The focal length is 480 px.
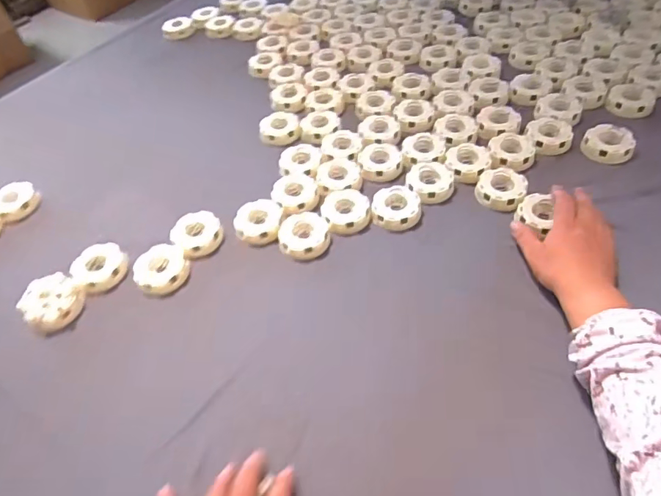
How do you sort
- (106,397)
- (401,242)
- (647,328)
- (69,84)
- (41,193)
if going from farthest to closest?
(69,84), (41,193), (401,242), (106,397), (647,328)

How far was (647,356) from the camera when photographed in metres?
0.402

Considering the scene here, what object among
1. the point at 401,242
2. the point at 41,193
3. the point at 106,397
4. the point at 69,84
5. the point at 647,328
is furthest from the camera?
the point at 69,84

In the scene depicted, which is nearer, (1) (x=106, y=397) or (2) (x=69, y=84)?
(1) (x=106, y=397)

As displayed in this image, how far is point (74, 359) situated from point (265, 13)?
0.824 metres

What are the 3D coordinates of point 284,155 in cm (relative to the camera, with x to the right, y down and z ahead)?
(-7.1, -14.2, 73.4)

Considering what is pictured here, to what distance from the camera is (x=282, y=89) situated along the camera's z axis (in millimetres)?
855

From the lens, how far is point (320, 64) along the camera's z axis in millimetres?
913

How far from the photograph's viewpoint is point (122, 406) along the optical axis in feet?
1.755

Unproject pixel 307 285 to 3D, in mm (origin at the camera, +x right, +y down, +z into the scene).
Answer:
(-30, 49, 616)

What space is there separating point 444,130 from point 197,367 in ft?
1.635

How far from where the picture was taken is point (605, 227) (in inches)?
22.37

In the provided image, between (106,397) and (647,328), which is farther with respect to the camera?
(106,397)

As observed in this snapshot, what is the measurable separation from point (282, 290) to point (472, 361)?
246mm

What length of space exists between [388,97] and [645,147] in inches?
15.58

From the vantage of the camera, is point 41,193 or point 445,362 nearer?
point 445,362

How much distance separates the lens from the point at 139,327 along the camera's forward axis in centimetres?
59.2

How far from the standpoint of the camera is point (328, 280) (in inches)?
24.25

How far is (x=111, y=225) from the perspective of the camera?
2.317 feet

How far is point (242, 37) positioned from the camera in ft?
3.367

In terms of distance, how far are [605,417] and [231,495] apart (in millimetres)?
330

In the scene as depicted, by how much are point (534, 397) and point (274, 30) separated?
870 mm

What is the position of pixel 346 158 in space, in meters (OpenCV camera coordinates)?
(0.024, -0.134, 0.717)
